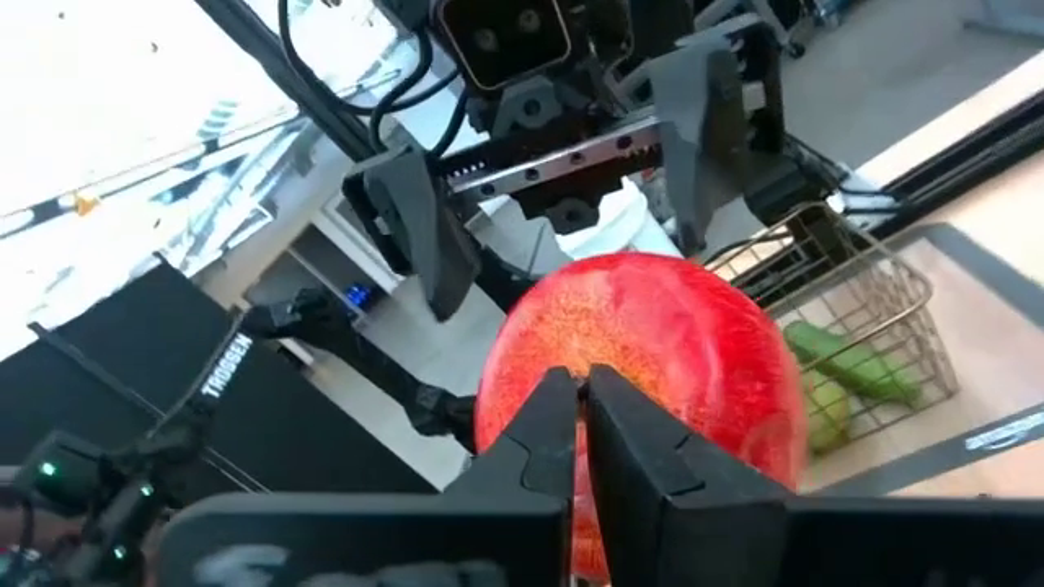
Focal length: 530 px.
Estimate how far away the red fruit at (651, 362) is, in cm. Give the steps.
Physical span ≈ 6.7 cm
Edge pixels: (493, 344), (798, 380)
Apparent span = sqrt((798 - 493)^2 + (380 - 344)^2) = 307 px
Depth = focal length * physical span / apparent span = 530 * 6.7 / 307 = 11.6 cm
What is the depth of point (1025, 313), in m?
0.432
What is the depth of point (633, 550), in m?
0.070
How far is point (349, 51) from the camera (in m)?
4.302
